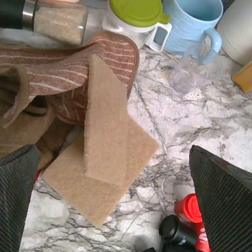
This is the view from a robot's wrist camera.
1. how far is the surface at column 92, row 49 from the surface at column 55, row 181 in real life
I need it in inches.
The vector from the surface at column 55, row 181 to the surface at column 92, row 49 has a length of 7.7 inches.
2. If I'm looking through this camera, how far away is the surface at column 21, row 232 (inches)?
From the lens, the surface at column 21, row 232 is about 4.9 inches away.
3. Is the surface at column 55, row 181 nearer the camera than the surface at column 92, row 49 is?
yes
4. What is the depth value of the surface at column 55, row 246 (inches)?
The estimated depth of the surface at column 55, row 246 from the camera is 12.7 inches.
